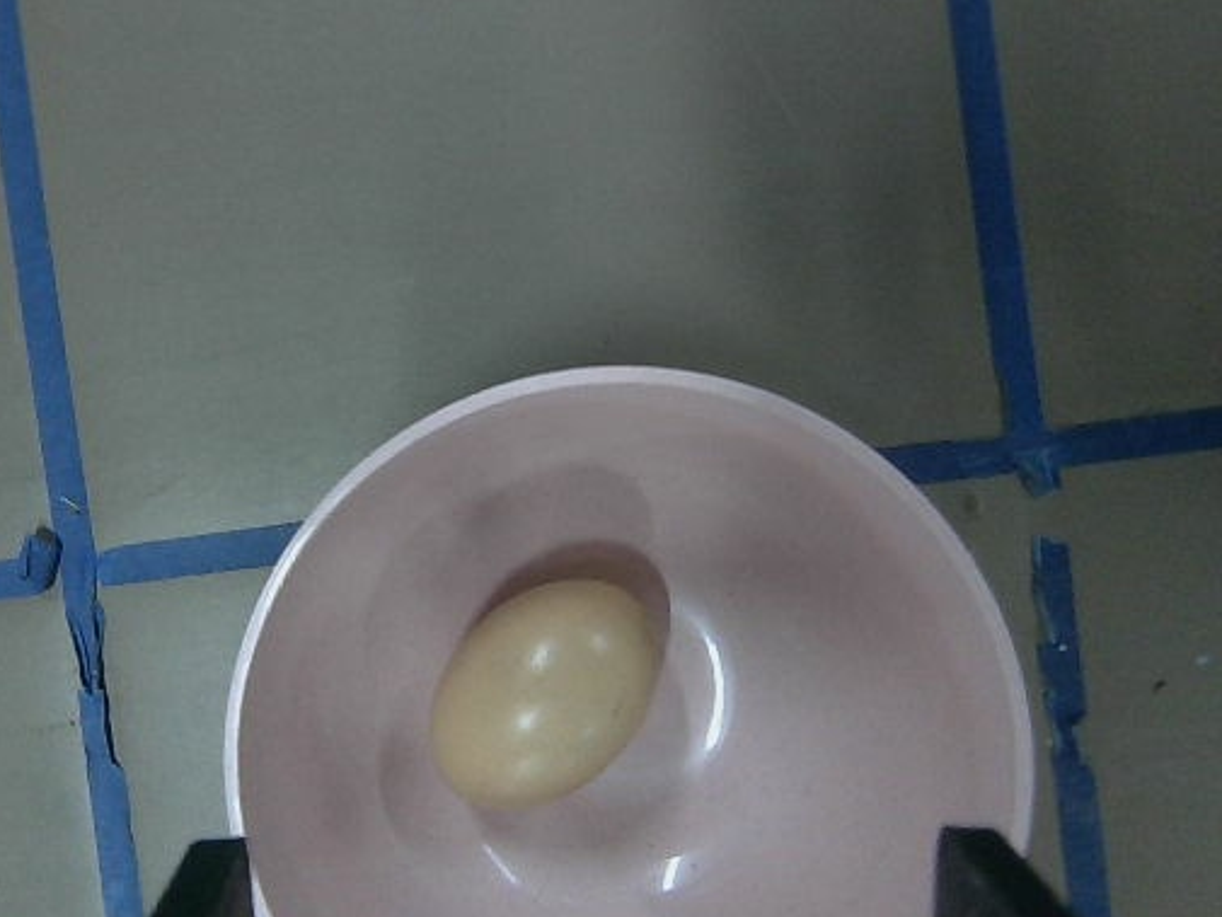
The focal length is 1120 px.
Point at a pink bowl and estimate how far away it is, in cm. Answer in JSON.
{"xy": [736, 881], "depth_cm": 25.9}
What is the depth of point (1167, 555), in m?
0.270
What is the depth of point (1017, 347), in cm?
27.1
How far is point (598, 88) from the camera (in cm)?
27.5
